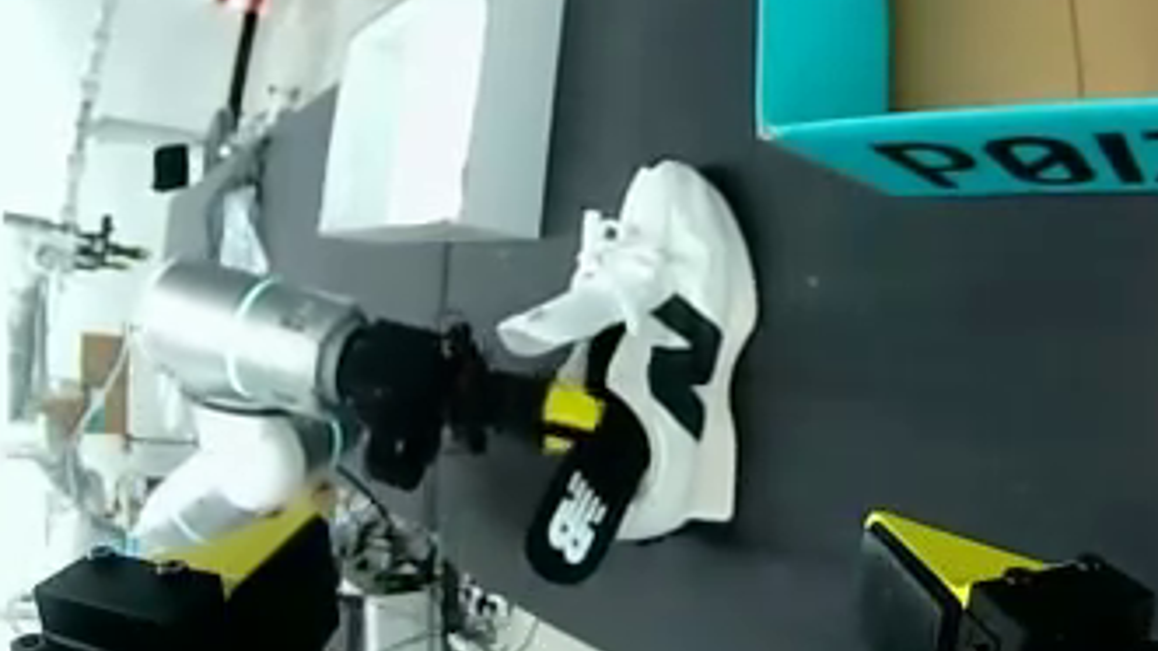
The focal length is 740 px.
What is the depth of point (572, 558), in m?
0.460
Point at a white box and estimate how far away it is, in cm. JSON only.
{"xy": [449, 78], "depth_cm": 92.9}
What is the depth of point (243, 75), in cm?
456.2
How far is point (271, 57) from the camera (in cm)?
431.2
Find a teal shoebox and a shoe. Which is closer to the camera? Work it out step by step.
Teal shoebox: at (855, 61), depth ~ 44.2 cm
Shoe: at (659, 299), depth ~ 53.6 cm
Comparison: 44.2 < 53.6
Answer: teal shoebox
